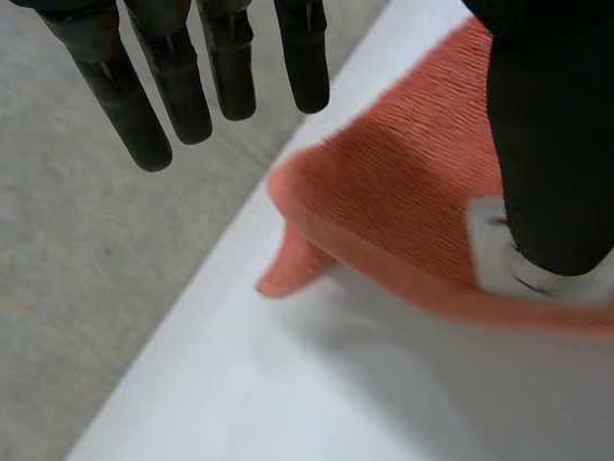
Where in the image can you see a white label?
(488, 263)

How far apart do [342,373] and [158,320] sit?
15.14 inches

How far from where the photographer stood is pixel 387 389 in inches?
7.05

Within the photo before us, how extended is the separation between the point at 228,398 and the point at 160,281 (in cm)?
29.4

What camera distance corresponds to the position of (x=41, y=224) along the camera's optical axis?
1.560 feet

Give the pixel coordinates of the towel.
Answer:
(396, 186)

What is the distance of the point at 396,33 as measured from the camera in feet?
1.634

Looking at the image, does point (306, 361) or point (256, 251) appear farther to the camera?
point (256, 251)

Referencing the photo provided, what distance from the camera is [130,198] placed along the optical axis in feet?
1.679

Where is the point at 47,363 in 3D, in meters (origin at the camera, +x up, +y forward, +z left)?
(-0.150, 0.485, 0.292)

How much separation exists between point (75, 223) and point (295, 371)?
370mm

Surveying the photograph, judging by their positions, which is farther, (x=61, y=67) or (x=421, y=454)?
(x=61, y=67)

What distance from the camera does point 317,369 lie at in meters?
0.219

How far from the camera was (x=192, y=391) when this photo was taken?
31.9 cm

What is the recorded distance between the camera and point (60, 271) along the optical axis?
0.486m

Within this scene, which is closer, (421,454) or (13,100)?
(421,454)

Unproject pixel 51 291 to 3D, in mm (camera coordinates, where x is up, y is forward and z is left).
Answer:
(-68, 483, 284)

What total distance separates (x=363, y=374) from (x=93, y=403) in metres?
0.439

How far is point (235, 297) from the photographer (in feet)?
1.224
